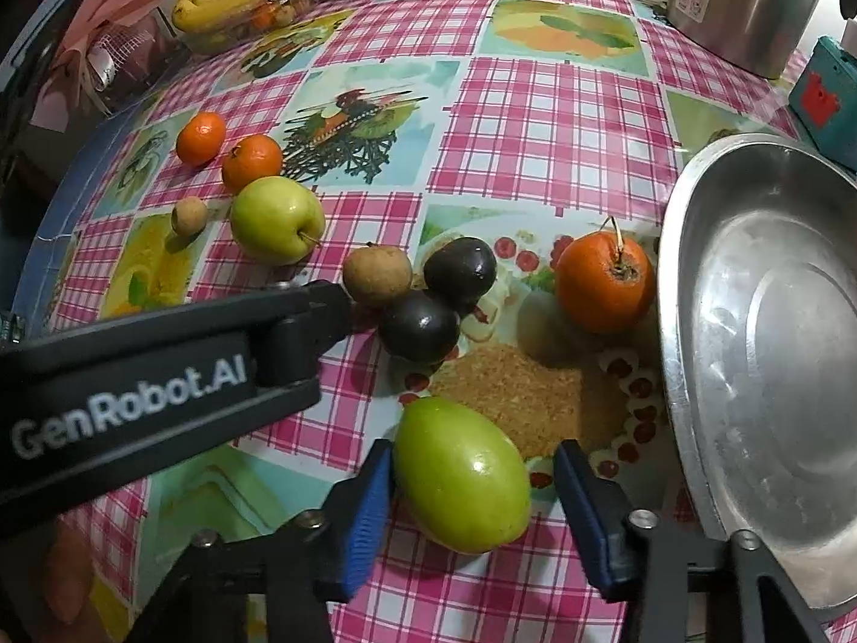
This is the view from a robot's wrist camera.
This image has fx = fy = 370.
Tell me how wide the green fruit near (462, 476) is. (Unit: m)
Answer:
Close to 0.036 m.
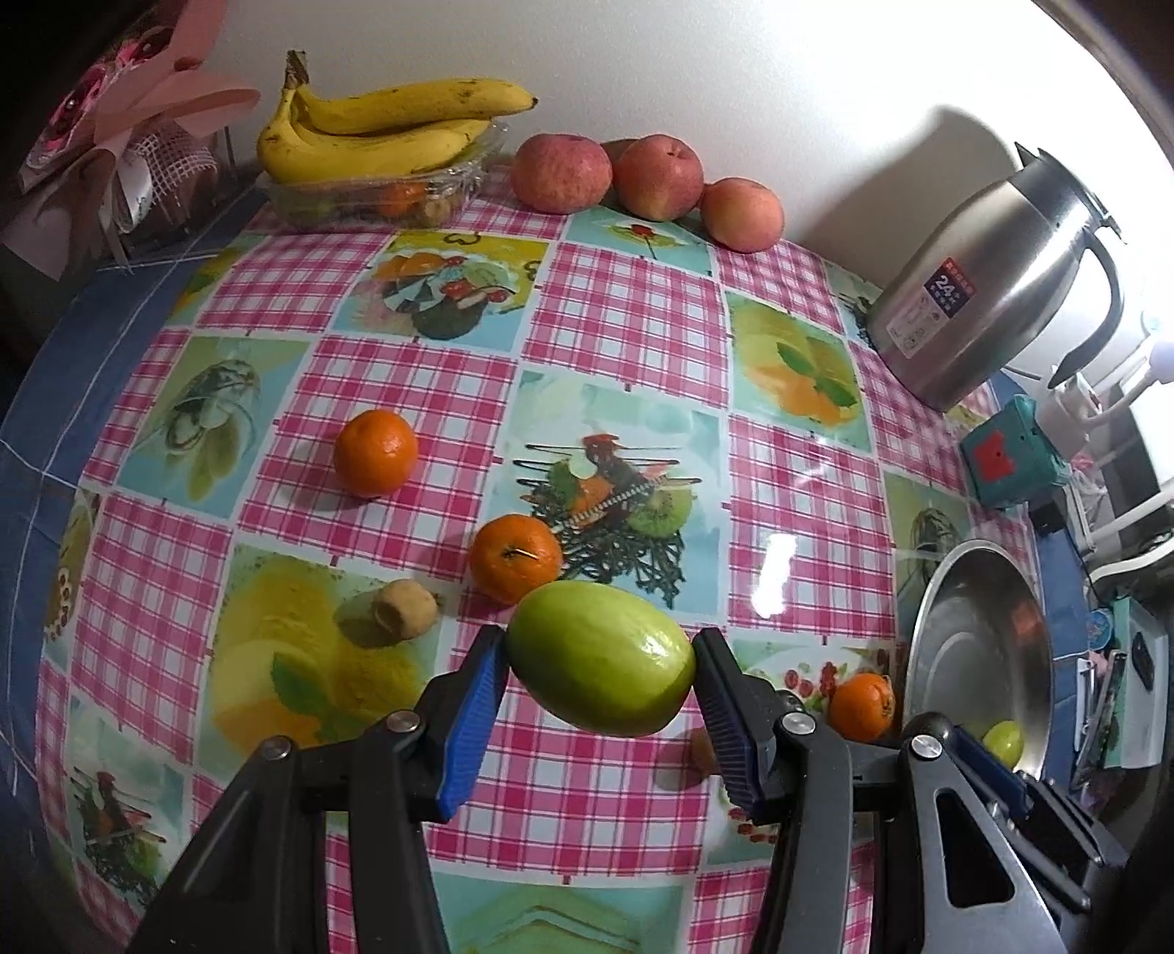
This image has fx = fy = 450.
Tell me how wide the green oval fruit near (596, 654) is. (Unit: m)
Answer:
Close to 0.047 m.
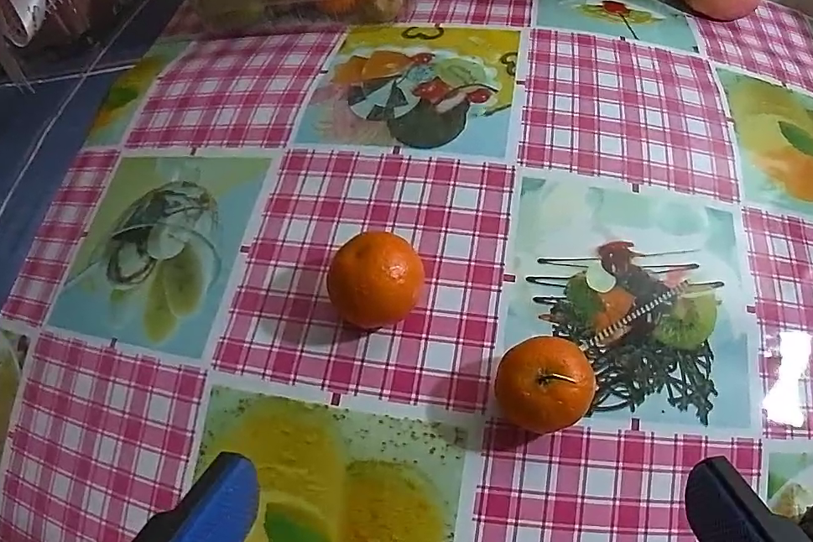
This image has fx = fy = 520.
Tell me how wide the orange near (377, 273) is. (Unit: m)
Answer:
Close to 0.039 m.
